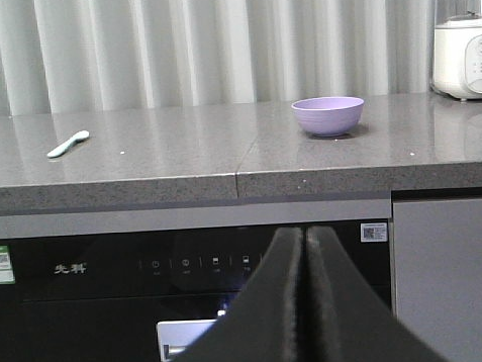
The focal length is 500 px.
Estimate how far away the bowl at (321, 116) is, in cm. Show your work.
Physical size ~ 11.2 cm
Edge pixels: (296, 116), (360, 116)
Apparent size = 360 - 296 = 64 px
Depth = focal length * physical size / apparent size = 500 * 11.2 / 64 = 87.5 cm
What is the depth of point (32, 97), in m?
1.398
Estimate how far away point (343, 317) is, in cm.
8.0
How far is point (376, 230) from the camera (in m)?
0.774
